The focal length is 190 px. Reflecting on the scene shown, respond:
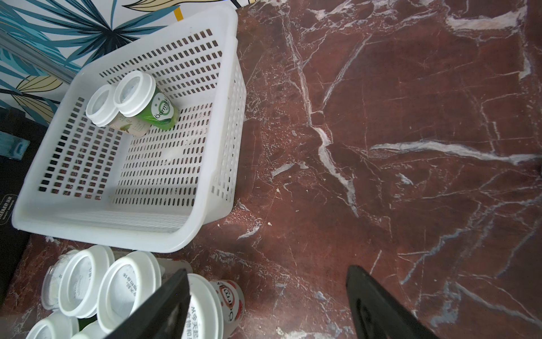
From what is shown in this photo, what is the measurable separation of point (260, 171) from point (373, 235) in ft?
0.485

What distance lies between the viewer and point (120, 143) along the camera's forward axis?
0.388 meters

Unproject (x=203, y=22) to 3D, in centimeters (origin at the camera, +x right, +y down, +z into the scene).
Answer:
(-8.2, -17.4, 24.7)

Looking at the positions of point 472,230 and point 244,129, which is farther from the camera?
point 244,129

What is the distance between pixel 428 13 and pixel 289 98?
198mm

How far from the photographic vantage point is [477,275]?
15.6 centimetres

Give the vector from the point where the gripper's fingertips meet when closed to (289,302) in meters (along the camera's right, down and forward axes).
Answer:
(0.024, 0.084, 0.107)

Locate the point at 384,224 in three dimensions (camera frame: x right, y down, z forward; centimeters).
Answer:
(11.9, 5.5, 19.1)

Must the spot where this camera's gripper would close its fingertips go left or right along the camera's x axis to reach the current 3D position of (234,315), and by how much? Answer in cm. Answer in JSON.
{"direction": "left", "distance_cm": 3.3}

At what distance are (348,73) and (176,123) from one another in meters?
0.298

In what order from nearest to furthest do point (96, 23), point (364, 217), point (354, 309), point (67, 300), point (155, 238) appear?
point (354, 309) → point (155, 238) → point (364, 217) → point (67, 300) → point (96, 23)

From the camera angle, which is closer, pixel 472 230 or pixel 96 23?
pixel 472 230

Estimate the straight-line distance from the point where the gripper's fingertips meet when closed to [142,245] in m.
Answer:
0.127

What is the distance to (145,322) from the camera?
6.4cm

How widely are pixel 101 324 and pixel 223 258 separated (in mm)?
125

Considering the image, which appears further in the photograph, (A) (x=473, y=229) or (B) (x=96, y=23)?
(B) (x=96, y=23)

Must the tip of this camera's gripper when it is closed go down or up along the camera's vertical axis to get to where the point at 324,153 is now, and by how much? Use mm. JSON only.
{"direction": "up", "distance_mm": 65}

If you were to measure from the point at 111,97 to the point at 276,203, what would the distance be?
1.034 feet

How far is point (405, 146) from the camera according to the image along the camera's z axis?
20.6 centimetres

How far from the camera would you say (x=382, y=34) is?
0.844ft

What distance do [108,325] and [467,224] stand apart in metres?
0.346

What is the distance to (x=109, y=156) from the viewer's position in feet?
1.216

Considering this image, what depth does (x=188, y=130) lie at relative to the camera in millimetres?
336

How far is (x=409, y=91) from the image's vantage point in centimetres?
22.1

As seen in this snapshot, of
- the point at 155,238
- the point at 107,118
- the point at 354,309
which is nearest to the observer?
the point at 354,309

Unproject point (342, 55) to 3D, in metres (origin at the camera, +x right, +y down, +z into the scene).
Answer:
(0.109, -0.147, 0.271)

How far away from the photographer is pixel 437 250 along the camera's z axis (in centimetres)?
17.1
